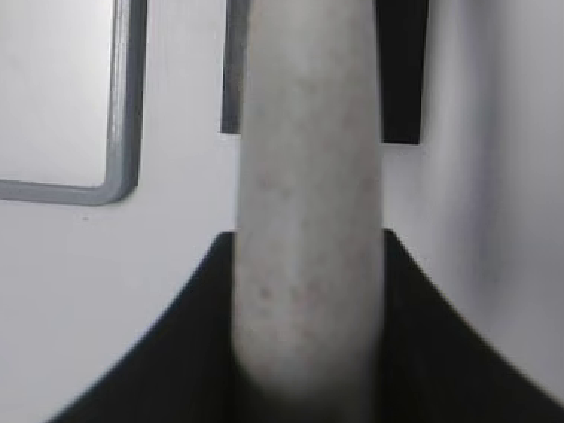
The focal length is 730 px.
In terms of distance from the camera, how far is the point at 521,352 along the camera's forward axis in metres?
0.301

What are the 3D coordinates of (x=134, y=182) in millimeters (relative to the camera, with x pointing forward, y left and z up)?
(304, 60, 12)

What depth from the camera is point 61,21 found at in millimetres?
287

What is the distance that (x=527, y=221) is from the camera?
29.0 centimetres

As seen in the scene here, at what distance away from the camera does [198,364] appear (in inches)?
3.24

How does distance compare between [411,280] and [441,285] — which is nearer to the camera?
[411,280]

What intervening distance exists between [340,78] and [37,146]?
24.4 centimetres

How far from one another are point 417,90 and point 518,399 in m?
0.219

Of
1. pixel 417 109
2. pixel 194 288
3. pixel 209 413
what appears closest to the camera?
pixel 209 413

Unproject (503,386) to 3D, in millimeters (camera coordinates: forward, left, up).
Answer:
(77, -23, -18)

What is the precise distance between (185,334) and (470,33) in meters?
0.224

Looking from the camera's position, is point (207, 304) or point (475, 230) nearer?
point (207, 304)

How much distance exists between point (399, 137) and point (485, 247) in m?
0.057

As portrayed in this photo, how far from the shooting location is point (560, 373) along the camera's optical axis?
0.986 ft

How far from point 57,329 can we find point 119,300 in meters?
0.030

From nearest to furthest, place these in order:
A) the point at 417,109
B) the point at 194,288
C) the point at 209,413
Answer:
1. the point at 209,413
2. the point at 194,288
3. the point at 417,109

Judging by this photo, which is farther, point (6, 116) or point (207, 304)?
point (6, 116)

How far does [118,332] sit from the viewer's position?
318 millimetres

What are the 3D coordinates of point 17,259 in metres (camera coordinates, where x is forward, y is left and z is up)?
(0.316, 0.110, -0.019)

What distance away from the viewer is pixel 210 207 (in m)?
0.303

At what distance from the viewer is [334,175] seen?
0.080 metres

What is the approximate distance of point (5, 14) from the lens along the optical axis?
0.289m

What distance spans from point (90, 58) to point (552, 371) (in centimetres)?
22.4
